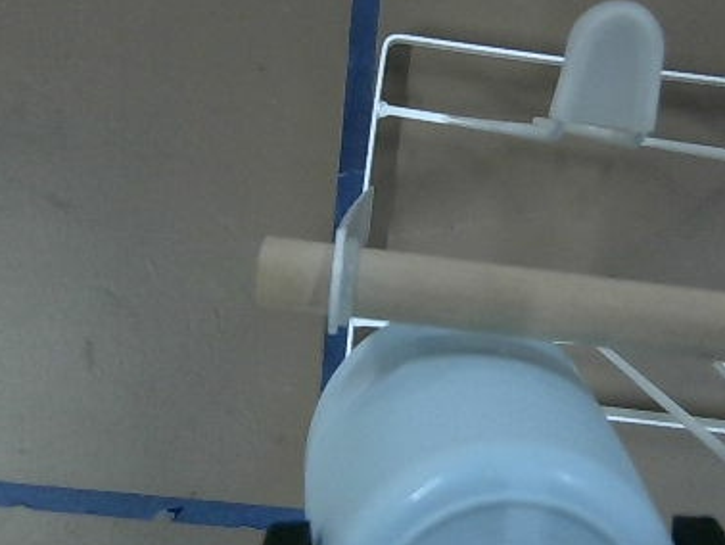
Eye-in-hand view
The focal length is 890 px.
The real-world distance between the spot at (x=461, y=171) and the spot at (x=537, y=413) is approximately 7.2 inches.
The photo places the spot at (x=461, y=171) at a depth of 13.0 inches.
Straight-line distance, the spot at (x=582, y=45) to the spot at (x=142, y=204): 8.3 inches.
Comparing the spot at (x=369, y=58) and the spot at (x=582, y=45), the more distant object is the spot at (x=369, y=58).
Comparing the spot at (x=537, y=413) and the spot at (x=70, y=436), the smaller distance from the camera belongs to the spot at (x=537, y=413).
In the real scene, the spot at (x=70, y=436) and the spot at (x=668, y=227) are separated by 9.5 inches, point to point.
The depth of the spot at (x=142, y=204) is 13.3 inches.
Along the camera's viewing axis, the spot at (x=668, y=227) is 13.0 inches out.
